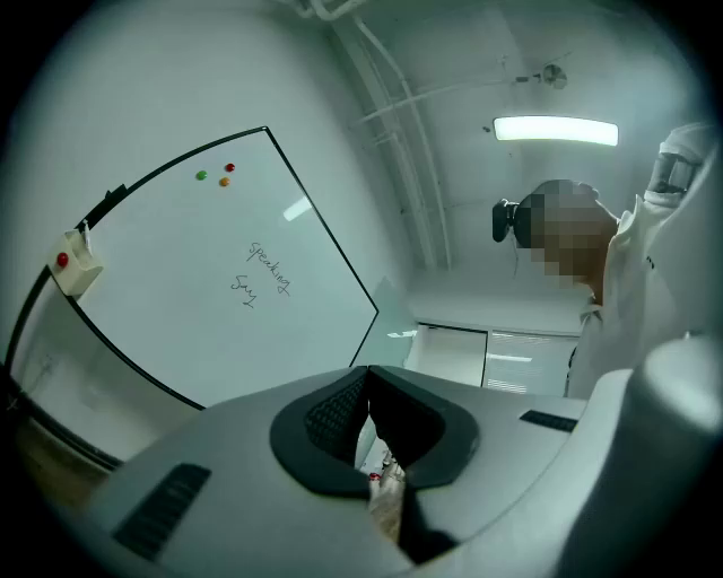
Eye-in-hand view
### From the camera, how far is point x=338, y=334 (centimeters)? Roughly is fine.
roughly 88 cm

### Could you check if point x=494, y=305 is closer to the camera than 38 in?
no

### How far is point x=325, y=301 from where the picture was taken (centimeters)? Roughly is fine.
roughly 82 cm

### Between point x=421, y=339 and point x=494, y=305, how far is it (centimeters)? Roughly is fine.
roughly 118 cm

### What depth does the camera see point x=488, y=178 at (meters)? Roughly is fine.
roughly 1.70 m

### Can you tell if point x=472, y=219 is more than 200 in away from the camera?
no

